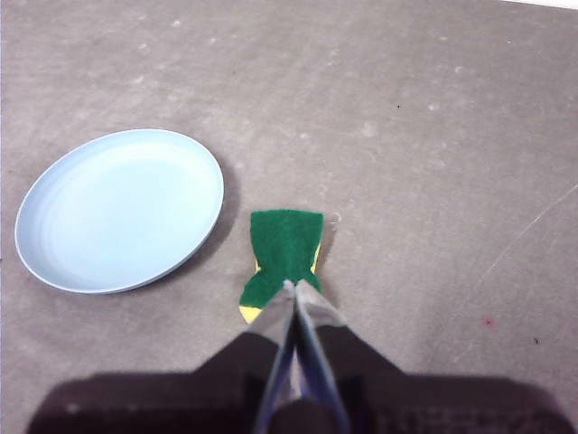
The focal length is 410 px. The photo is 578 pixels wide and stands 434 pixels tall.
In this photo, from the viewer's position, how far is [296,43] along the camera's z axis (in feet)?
1.906

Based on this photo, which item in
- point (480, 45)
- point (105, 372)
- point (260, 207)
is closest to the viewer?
point (105, 372)

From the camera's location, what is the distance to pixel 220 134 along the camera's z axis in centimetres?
48.4

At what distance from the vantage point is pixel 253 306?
0.326 meters

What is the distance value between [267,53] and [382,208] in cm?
30.0

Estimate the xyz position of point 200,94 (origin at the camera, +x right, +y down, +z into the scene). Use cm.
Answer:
(-12.3, -15.7, 52.7)

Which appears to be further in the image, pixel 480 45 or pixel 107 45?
pixel 107 45

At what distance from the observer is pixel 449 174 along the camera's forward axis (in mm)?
428

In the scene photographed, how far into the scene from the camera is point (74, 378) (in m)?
0.329

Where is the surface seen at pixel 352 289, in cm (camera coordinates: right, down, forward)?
(5.0, 6.6, 36.1)

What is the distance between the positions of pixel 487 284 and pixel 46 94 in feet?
1.892

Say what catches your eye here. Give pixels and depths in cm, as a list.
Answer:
- sponge [284, 250]: 34.7 cm
- faint curved scratch [535, 221]: 39.0 cm

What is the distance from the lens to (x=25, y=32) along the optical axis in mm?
640

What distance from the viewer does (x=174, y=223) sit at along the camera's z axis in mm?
405

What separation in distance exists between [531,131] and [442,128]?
0.315 ft

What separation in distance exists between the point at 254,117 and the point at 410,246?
245 millimetres

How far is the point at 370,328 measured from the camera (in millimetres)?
339
